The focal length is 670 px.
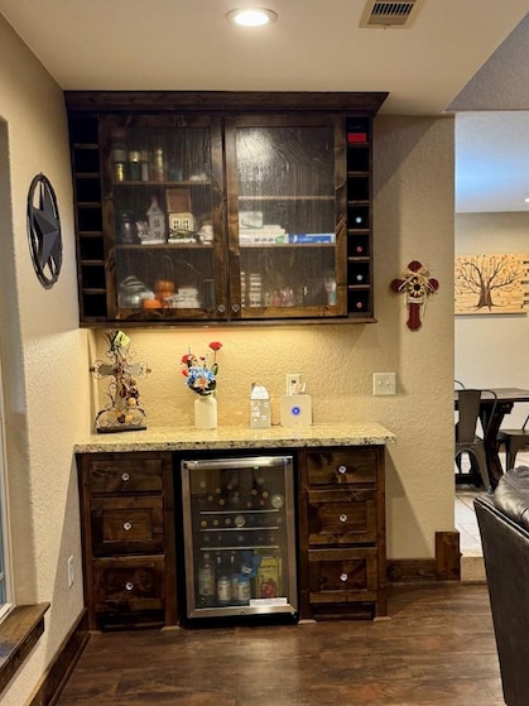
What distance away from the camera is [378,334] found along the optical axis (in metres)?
3.59

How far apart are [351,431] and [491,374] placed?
4.21 metres

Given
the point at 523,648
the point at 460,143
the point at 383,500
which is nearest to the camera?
the point at 523,648

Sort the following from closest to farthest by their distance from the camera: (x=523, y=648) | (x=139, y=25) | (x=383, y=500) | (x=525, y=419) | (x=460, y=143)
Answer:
(x=523, y=648), (x=139, y=25), (x=383, y=500), (x=460, y=143), (x=525, y=419)

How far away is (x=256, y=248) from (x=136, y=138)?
0.75 metres

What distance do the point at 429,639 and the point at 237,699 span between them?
947 millimetres

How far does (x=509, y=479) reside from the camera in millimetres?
2227

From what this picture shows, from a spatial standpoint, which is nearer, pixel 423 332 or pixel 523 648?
pixel 523 648

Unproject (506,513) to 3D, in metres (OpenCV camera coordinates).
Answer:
(0.78, 0.52, 2.08)

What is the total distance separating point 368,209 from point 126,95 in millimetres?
1234

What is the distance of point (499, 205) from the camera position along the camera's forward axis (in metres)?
6.59

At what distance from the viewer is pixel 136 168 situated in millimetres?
3296

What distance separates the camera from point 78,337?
128 inches

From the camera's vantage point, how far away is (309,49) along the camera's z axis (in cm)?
272

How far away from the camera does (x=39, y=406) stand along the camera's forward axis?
261 centimetres

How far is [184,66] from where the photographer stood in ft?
9.44

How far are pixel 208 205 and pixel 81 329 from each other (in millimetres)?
860

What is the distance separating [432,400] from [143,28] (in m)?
2.23

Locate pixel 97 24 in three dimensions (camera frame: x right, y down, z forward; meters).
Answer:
(-0.59, -1.16, 2.50)

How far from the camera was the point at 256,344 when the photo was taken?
359 cm

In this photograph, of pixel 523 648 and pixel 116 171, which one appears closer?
pixel 523 648

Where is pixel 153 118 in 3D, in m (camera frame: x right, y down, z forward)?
(-0.51, -1.09, 3.24)

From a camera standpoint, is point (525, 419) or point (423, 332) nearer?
point (423, 332)
